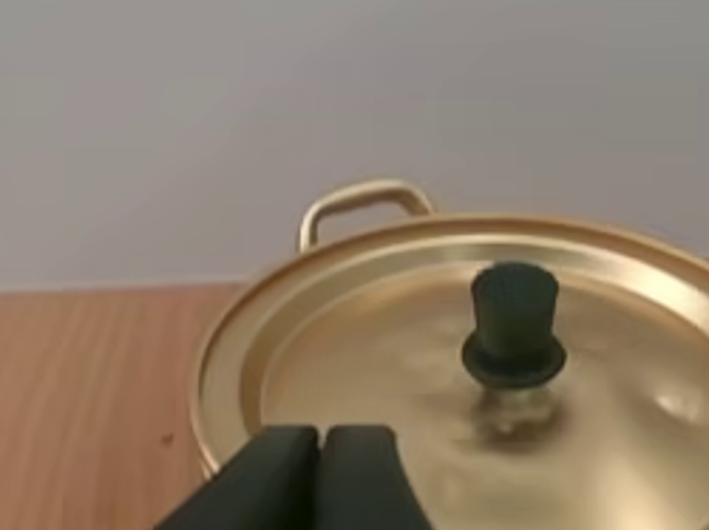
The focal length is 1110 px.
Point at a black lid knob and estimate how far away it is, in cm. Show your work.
Position in the image: (511, 352)
Edges: (514, 262), (514, 389)
Span in the image = 389 - 262 = 127 px
Actual span ≈ 3.3 cm
Distance from the camera = focal length * actual span / span in the image = 1110 * 3.3 / 127 = 28.8 cm
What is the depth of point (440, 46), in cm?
46.7
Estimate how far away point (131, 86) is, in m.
0.460
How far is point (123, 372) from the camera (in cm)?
43.7
